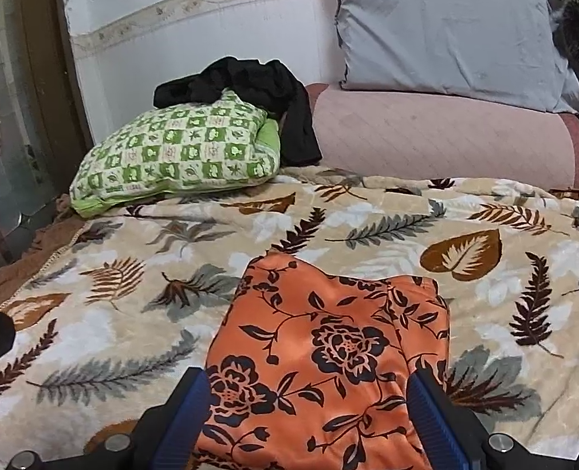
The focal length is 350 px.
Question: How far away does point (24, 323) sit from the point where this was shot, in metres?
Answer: 0.463 metres

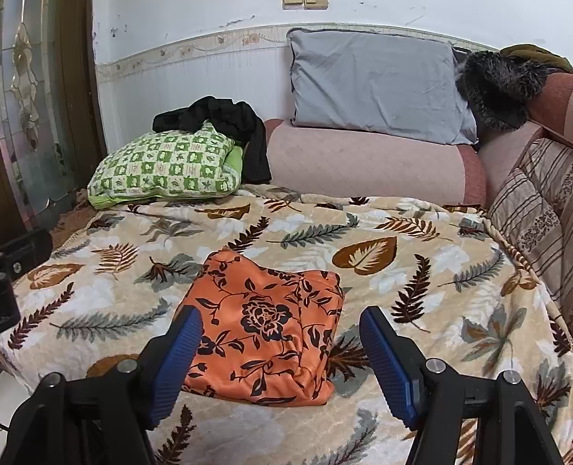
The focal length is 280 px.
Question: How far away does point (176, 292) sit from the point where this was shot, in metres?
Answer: 0.501 metres

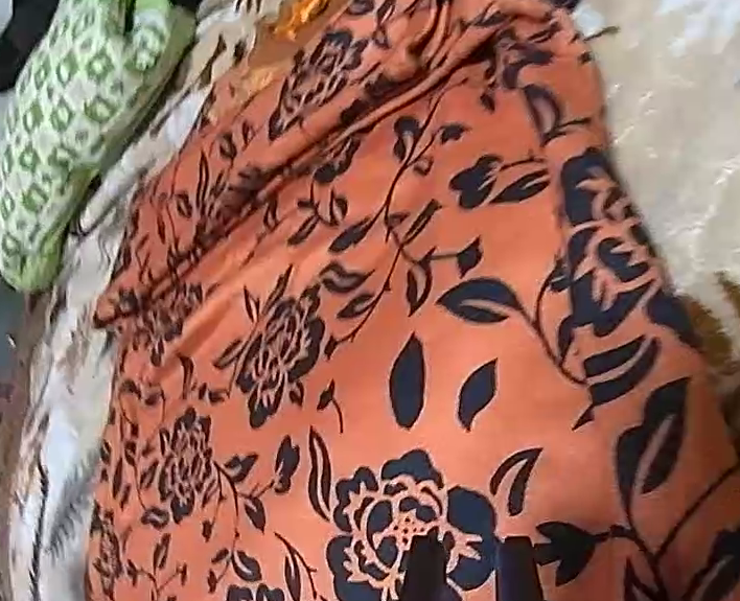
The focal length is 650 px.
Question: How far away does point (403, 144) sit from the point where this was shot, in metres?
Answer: 0.315 metres

